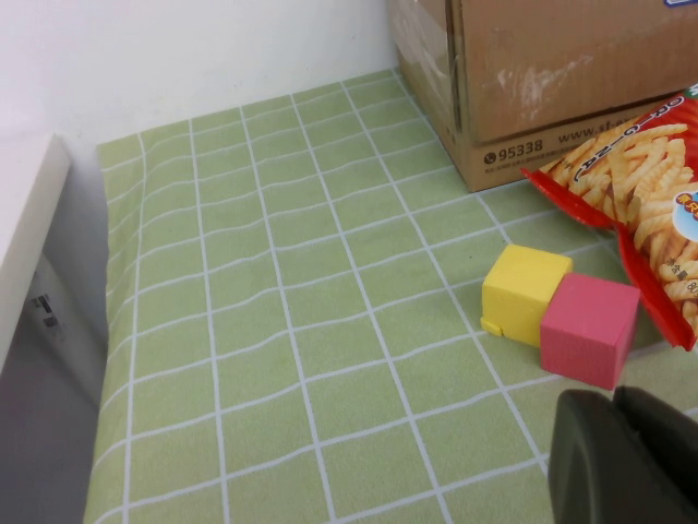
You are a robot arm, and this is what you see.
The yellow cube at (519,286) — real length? 4.8 centimeters
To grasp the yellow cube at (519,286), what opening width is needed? 3.4 centimeters
